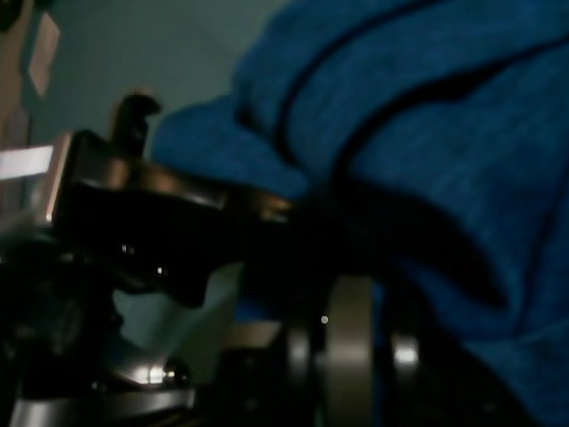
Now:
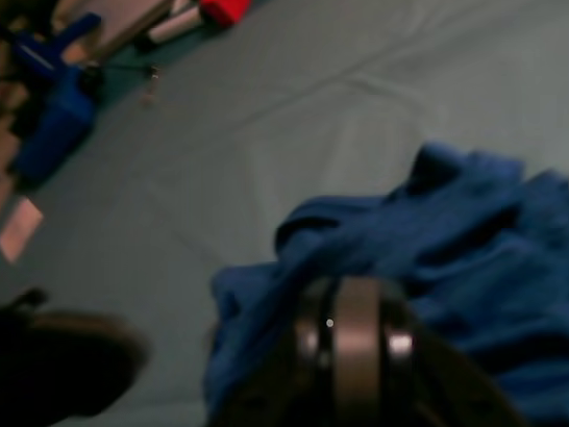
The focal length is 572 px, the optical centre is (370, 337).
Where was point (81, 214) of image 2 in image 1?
[93, 19]
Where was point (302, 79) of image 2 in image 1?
out of view
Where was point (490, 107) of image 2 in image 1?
out of view
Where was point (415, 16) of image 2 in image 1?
out of view
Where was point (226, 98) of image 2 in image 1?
out of view
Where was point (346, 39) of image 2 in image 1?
out of view
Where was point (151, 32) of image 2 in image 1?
out of view
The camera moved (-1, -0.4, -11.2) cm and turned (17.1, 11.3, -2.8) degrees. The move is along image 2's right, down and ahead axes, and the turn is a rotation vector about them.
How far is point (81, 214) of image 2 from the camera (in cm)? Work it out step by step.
In image 1: (93, 19)
Lens distortion: small
Corrected for the turn = (93, 19) rotated by (-17.1, -11.3, 2.8) degrees = (-5, 178)
Parallax in x = -5 − 81 = -86 px
Pixels from centre = -5 − 370 = -375 px
Depth = (focal length × move right − pixels from centre × move ahead) ÷ parallax = (572 × (-1) − (-375) × (-11.2)) ÷ (-86) = (-572 − 4200) ÷ (-86) = -4772 ÷ (-86) = 55.5 cm
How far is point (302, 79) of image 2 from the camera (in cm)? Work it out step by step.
In image 1: out of view, so can't triangulate
Depth by eye ≈ 41.9 cm
